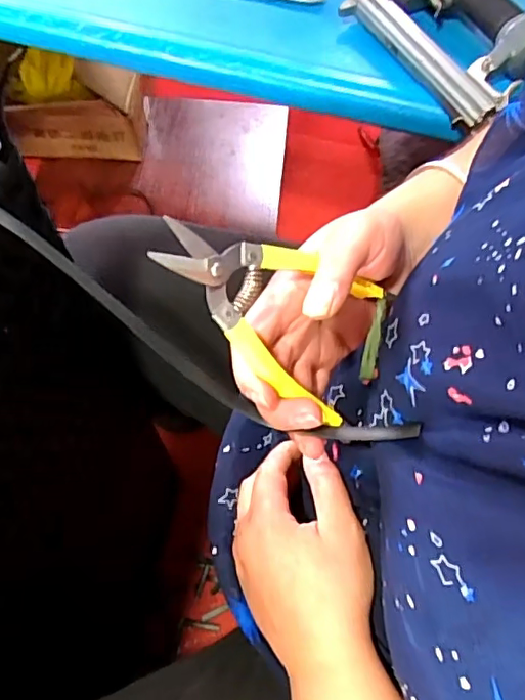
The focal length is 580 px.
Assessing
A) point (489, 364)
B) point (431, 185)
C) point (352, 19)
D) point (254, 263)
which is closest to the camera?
point (489, 364)

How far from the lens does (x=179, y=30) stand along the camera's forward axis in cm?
63.6

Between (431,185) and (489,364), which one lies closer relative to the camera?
(489,364)

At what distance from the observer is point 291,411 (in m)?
0.277

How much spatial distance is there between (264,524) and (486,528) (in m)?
0.142

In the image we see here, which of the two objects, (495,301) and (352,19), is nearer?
(495,301)

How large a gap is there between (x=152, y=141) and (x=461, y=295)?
1171 millimetres

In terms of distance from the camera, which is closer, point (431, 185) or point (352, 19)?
point (431, 185)

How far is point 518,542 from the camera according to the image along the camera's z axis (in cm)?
19.2

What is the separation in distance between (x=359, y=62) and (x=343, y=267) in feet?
1.459

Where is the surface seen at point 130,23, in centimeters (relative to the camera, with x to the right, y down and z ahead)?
(-14.6, -36.6, 65.6)

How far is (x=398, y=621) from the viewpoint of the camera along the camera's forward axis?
0.242 meters

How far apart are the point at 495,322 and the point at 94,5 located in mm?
642

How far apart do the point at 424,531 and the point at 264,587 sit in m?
0.121

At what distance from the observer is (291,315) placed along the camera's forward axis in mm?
305

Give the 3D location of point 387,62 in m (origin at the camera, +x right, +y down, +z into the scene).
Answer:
(0.134, -0.302, 0.611)

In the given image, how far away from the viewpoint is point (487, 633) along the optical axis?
185 millimetres

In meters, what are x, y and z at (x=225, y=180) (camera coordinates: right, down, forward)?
(-0.076, -0.365, 1.252)

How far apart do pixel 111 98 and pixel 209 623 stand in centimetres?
95.2

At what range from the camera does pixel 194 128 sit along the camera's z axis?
1.279m

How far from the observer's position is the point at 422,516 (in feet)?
0.756

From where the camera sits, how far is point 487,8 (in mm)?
642

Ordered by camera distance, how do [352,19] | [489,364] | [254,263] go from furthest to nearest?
[352,19], [254,263], [489,364]
